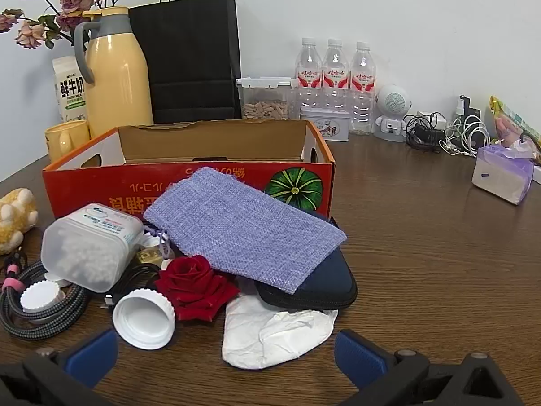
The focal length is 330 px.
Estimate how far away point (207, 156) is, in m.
0.54
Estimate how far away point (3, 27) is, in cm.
55.1
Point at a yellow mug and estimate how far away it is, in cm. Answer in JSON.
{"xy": [68, 135], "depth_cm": 56.1}
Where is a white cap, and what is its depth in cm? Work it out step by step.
Position in the image: (142, 316)
Opposite edges: (118, 302), (172, 335)
Size in pixels = √((172 - 118)² + (335 - 302)²) = 63 px
True size ≈ 4.1 cm
Distance from the camera = focal length · true size / size in pixels = 330 · 4.1 / 63 = 21.5 cm
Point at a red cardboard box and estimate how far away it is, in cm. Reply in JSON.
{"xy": [123, 170], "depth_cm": 32.8}
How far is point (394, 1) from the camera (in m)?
0.54
